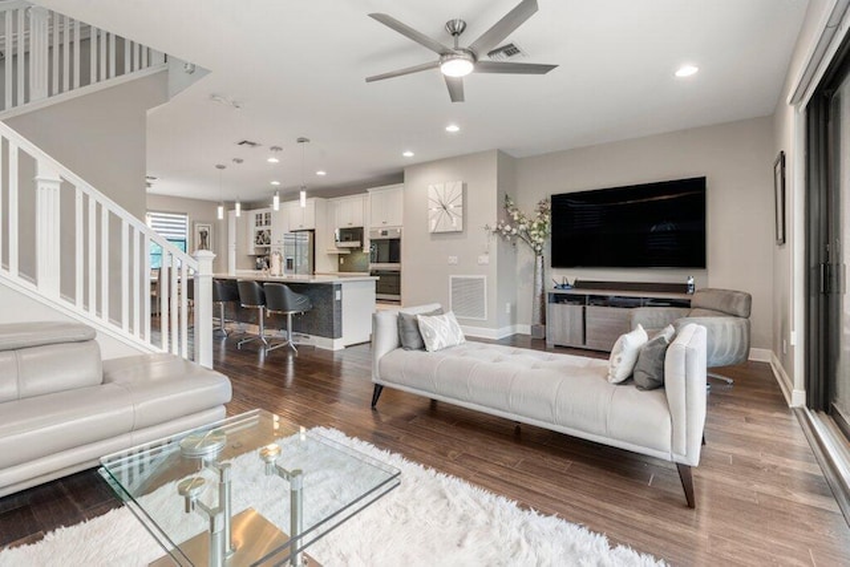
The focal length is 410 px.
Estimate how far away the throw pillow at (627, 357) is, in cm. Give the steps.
Endpoints: (640, 324), (610, 383)
True size ≈ 35.2 cm
Apparent size = √((640 − 610)² + (383 − 324)²) = 66 px
Distance = focal length × true size ÷ apparent size = 410 × 35.2 ÷ 66 = 218.7 cm
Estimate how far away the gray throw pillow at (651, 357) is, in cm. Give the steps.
Endpoints: (669, 325), (653, 390)
True size ≈ 34.1 cm
Apparent size = √((669 − 653)² + (390 − 325)²) = 67 px
Distance = focal length × true size ÷ apparent size = 410 × 34.1 ÷ 67 = 208.7 cm
